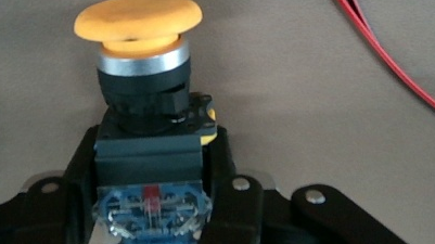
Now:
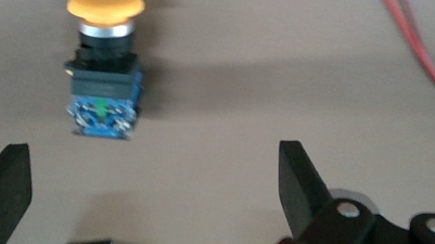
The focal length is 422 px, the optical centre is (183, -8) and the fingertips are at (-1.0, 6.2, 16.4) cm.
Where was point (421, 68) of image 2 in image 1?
[368, 52]
